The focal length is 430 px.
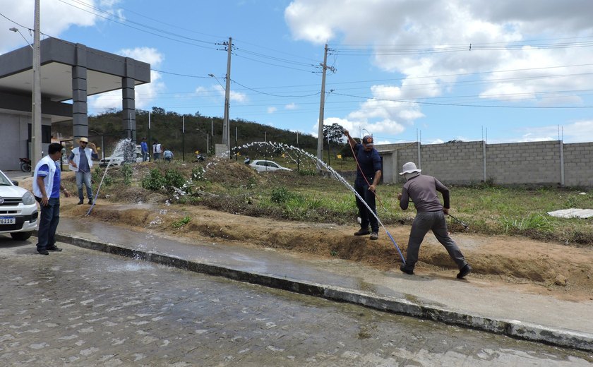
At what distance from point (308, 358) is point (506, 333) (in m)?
2.19

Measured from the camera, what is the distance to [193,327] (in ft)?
13.5

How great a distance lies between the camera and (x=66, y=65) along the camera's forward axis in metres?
20.5

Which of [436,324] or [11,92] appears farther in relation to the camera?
[11,92]

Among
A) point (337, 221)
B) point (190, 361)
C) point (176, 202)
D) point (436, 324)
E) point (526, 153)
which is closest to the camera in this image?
point (190, 361)

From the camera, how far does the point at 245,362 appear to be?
133 inches

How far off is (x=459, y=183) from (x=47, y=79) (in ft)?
76.6

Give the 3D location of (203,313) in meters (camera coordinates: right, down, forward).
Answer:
(-0.99, 1.39, 4.55)

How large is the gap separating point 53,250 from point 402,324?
6342 millimetres

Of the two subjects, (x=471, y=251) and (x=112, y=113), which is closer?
(x=471, y=251)

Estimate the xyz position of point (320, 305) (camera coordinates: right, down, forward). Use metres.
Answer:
(0.28, 1.46, 5.09)

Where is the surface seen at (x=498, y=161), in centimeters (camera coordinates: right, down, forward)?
(1007, -108, 2123)

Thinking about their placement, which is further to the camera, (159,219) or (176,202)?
(176,202)

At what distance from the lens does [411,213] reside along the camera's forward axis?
10461mm

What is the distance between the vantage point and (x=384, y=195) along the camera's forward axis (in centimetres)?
1571

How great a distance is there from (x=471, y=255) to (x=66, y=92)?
95.0 feet

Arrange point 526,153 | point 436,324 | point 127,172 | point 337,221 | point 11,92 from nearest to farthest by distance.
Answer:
1. point 436,324
2. point 337,221
3. point 127,172
4. point 526,153
5. point 11,92

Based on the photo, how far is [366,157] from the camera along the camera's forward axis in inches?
297

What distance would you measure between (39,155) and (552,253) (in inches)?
632

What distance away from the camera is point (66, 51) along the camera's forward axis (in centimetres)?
2002

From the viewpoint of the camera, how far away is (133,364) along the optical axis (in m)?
3.28

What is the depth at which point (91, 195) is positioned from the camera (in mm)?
12008

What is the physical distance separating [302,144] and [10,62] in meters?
40.9
